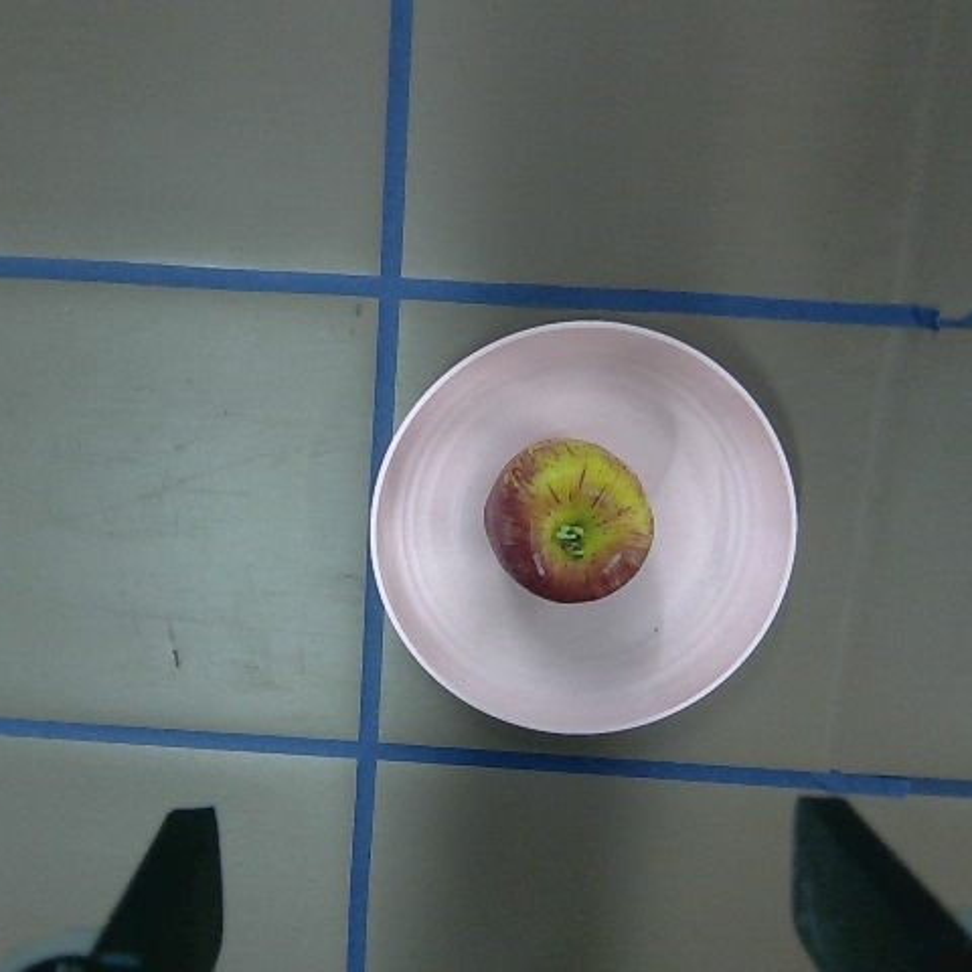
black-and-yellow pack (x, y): Not in view.
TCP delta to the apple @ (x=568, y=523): Right: 47 millimeters, then up: 18 millimeters, then forward: 236 millimeters.
